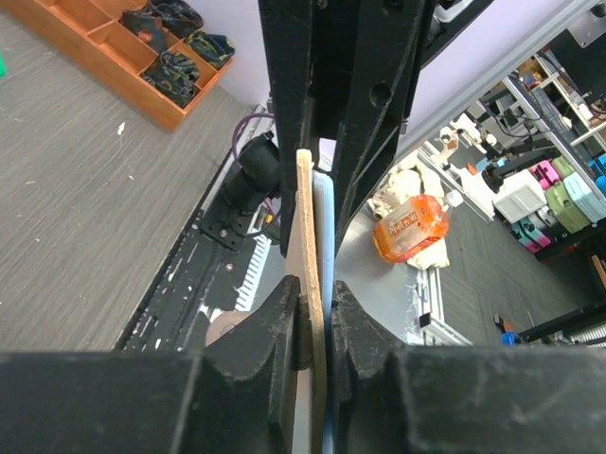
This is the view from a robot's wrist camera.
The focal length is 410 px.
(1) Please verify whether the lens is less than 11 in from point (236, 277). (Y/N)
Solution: N.
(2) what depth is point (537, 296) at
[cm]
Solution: 429.4
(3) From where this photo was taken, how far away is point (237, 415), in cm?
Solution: 4.6
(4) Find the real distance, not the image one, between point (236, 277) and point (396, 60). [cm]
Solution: 48.3
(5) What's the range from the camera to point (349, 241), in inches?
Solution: 33.2
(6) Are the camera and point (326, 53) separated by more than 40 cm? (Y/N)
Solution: N.
